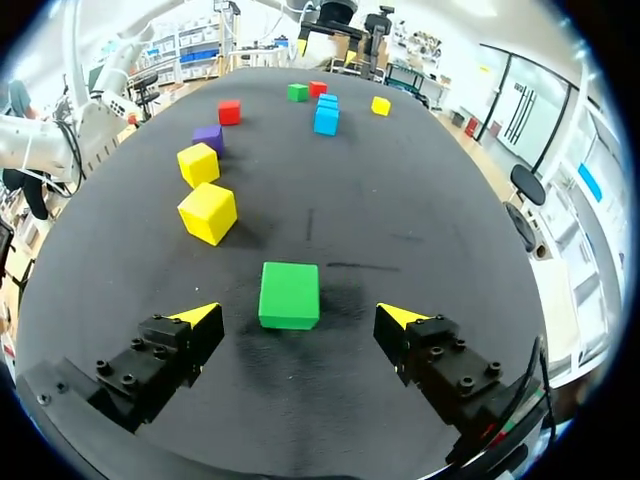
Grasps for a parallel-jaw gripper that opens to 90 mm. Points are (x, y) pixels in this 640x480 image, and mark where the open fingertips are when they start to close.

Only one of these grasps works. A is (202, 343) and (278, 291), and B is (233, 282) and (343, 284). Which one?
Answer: B

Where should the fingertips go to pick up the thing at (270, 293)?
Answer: [[247, 300], [329, 305]]

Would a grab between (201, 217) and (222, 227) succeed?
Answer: No

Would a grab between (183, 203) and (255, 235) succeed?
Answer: Yes

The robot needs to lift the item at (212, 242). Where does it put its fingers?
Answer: [[182, 221], [244, 217]]

